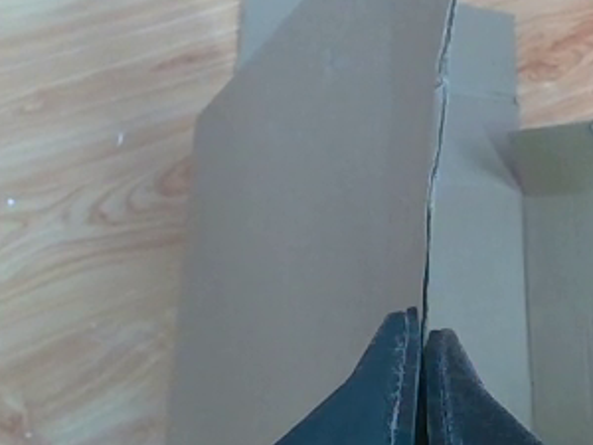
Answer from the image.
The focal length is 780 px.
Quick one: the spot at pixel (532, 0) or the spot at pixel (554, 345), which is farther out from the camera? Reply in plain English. It's the spot at pixel (532, 0).
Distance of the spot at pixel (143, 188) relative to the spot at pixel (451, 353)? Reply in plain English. Straight line: 13.4 in.
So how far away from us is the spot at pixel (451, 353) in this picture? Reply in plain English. It's roughly 4.7 in from the lens.
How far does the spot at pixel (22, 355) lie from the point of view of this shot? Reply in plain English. Somewhere near 16.0 in.
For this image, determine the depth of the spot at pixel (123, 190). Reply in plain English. That's 17.3 in.
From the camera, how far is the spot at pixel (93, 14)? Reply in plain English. The camera is 18.4 in from the spot at pixel (93, 14).
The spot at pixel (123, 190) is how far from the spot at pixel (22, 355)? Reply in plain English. About 3.9 in.
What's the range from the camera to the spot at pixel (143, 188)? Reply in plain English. It's about 17.3 in away.
